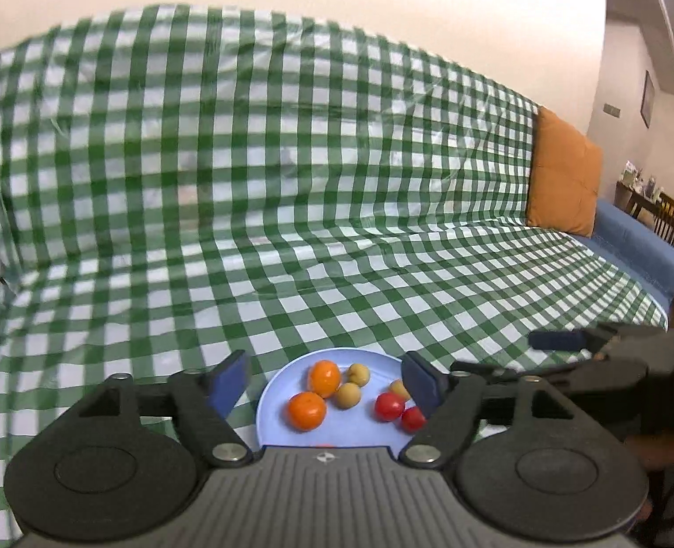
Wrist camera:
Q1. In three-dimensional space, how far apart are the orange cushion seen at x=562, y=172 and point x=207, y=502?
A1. 51.9 inches.

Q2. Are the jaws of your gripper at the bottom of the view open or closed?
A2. Open

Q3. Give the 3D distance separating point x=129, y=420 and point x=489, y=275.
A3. 27.5 inches.

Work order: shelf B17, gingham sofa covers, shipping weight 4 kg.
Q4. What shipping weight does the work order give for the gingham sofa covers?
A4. The work order gives a shipping weight of 4 kg.

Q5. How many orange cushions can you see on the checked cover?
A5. There is one orange cushion.

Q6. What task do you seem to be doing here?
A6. Picking up toy-like fruit

